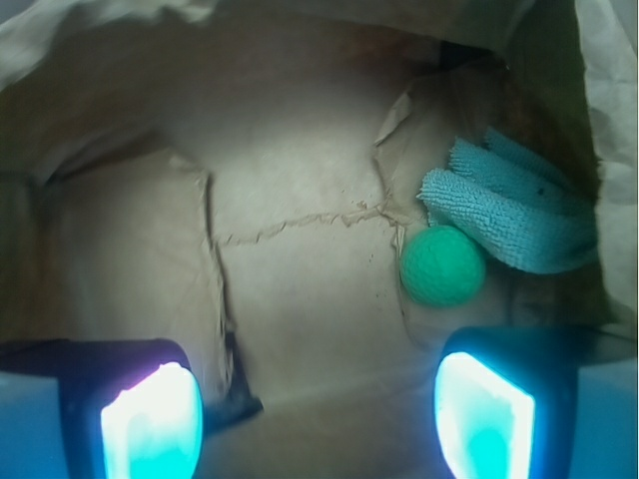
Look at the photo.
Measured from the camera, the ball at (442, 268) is 0.149 m away.
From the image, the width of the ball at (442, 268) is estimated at 0.038 m.
